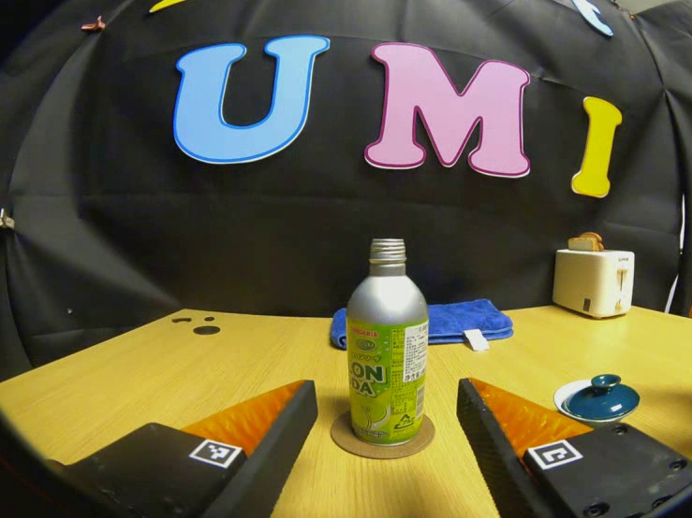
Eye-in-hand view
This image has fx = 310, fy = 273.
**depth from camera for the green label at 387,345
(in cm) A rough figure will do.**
Approximately 20 cm.

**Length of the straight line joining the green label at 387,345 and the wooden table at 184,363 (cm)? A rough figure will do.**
Approximately 33 cm.

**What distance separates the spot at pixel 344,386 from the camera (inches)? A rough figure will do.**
Approximately 13 in.

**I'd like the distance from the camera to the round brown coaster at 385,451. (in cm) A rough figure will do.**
Approximately 20 cm.

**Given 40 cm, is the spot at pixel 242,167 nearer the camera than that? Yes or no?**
No.

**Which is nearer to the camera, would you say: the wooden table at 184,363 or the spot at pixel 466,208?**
The wooden table at 184,363.

